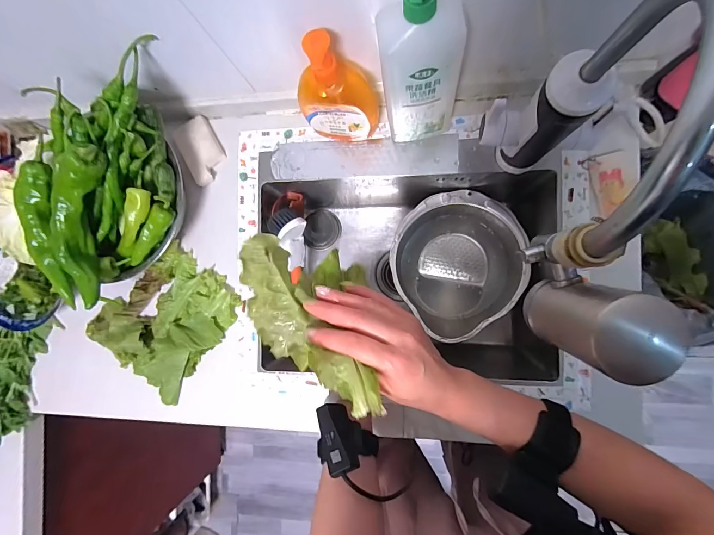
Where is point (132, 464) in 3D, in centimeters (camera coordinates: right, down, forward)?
(-57.7, 50.7, 90.8)

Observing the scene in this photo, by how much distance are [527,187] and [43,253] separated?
73.8 cm

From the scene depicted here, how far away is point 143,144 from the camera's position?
466mm

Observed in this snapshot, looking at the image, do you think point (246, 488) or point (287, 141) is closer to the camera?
point (287, 141)

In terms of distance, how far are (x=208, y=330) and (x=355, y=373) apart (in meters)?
0.360

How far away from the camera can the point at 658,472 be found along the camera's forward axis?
286 mm

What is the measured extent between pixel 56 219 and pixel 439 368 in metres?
0.505

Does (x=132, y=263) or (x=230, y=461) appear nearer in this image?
(x=132, y=263)

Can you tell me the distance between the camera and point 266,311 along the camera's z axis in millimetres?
321

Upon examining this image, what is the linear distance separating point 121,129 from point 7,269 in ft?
1.312

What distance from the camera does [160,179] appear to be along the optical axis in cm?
50.5

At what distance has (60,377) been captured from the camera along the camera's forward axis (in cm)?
63.7

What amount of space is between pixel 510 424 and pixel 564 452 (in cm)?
5.0

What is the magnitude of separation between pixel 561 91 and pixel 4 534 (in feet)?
3.554

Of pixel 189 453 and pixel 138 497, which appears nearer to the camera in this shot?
pixel 138 497

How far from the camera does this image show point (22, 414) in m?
0.625

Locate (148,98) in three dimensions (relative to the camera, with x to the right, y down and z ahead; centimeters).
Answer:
(-31.5, -25.6, 53.5)

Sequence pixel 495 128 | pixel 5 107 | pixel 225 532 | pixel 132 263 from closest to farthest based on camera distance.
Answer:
pixel 495 128, pixel 132 263, pixel 5 107, pixel 225 532

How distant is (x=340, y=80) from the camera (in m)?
0.442

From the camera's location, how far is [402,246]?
2.076 ft

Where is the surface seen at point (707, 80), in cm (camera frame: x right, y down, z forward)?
(15.6, -8.3, 15.8)

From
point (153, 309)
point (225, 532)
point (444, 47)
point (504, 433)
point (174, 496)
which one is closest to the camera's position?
point (504, 433)

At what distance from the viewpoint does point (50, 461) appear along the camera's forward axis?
67.5cm
